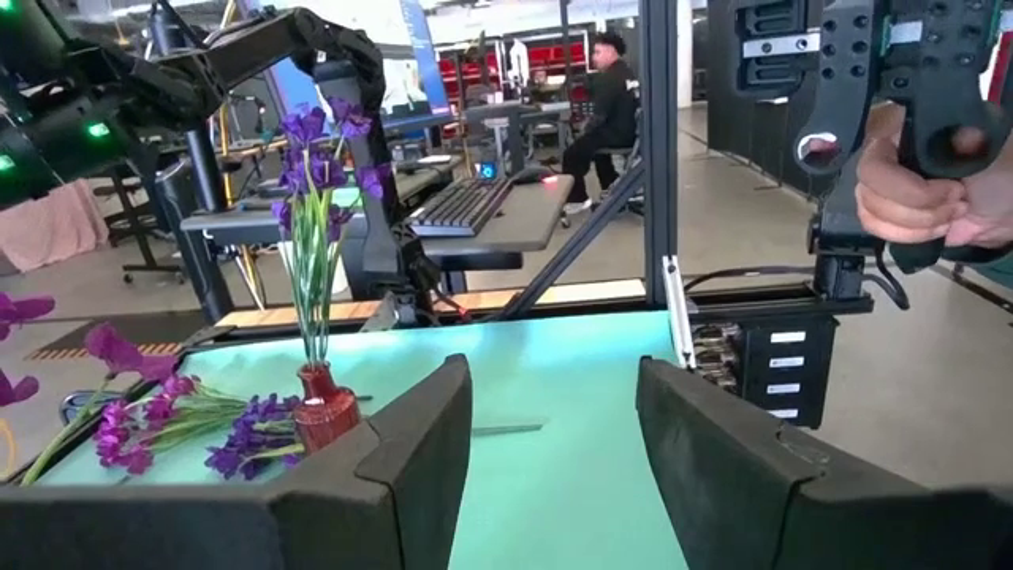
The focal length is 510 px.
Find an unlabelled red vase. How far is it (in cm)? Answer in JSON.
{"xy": [328, 417], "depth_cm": 46.6}
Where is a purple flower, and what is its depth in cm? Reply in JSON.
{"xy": [371, 174], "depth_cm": 63.3}
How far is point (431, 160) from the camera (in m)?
1.439
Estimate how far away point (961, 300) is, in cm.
231.4
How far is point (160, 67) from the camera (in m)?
0.399
